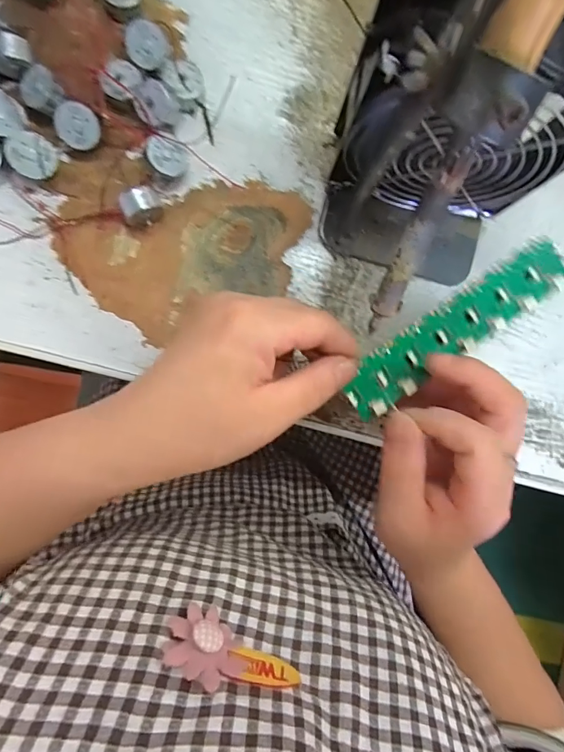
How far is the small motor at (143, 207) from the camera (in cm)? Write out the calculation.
Endpoints: (118, 206), (162, 206)
True span ≈ 2.7 cm
Span in the image = 162 - 118 = 44 px
Focal length ≈ 420 px
Distance from the camera = focal length × true span / span in the image = 420 × 2.7 / 44 = 25.8 cm
